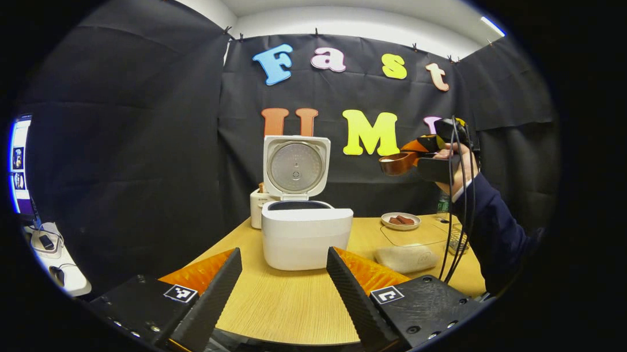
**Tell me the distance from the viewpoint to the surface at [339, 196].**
Along the camera's viewing axis, the surface at [339, 196] is 93.9 cm out.

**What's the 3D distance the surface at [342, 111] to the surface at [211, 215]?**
The 3D distance between the surface at [342, 111] and the surface at [211, 215] comes to 92.7 cm.

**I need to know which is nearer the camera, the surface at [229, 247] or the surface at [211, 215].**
Between the surface at [229, 247] and the surface at [211, 215], the one more in the foreground is the surface at [229, 247].

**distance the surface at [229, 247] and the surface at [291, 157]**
The vector from the surface at [229, 247] to the surface at [291, 157] has a length of 37.3 cm.

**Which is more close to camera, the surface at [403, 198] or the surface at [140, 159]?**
The surface at [403, 198] and the surface at [140, 159] differ in depth, and the closer of them is the surface at [140, 159].

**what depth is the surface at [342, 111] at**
The camera is separated from the surface at [342, 111] by 92.9 cm.

